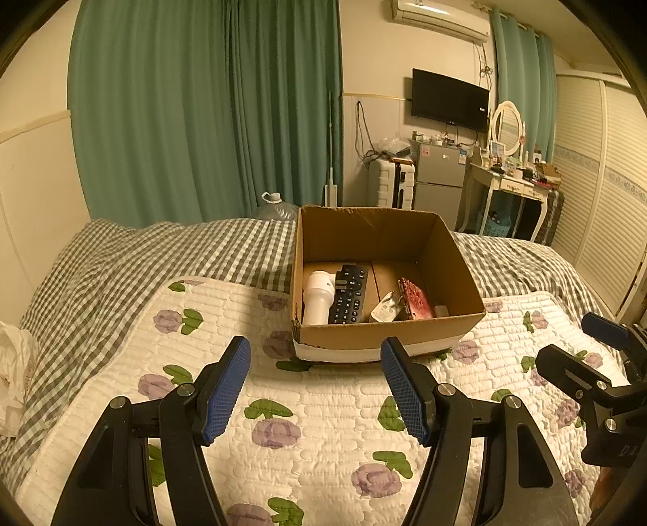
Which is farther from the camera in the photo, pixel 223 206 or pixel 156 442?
pixel 223 206

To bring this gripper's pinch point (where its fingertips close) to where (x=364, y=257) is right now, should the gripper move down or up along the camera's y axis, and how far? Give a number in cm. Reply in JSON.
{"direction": "up", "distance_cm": 6.8}

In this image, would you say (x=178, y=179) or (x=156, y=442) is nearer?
(x=156, y=442)

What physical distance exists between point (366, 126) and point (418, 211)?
1.835m

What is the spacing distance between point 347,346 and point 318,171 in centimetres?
208.8

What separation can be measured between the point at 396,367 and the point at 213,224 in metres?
0.577

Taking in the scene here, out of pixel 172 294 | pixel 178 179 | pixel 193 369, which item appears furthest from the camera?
pixel 178 179

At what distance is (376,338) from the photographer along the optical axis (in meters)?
0.242

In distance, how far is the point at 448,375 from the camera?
0.915 ft

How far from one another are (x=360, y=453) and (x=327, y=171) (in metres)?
2.168

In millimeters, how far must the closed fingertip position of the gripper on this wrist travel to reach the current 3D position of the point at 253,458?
174

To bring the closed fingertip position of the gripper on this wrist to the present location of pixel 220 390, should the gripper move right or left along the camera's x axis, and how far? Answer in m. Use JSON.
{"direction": "left", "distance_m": 0.031}

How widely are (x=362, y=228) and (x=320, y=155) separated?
1.903 m

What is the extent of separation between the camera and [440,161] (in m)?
1.494

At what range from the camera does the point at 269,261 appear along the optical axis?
43.7cm

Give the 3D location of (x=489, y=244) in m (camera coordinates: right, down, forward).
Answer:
(0.446, -0.082, 0.515)

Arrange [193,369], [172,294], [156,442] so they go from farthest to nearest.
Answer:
1. [172,294]
2. [193,369]
3. [156,442]

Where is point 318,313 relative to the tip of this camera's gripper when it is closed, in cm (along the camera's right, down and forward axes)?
(0.6, 1.1, 18.7)

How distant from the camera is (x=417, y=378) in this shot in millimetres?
79

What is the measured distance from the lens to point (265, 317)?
345mm

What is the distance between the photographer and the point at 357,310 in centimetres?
33.9

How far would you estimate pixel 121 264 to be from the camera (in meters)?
0.419

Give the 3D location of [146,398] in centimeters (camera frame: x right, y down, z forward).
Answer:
(-18.2, 13.2, 20.3)

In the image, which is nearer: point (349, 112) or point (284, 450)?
point (284, 450)

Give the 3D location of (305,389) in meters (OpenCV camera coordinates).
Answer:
(-0.009, 0.134, 0.276)

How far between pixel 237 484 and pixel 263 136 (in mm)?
2265

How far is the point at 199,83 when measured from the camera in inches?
44.24
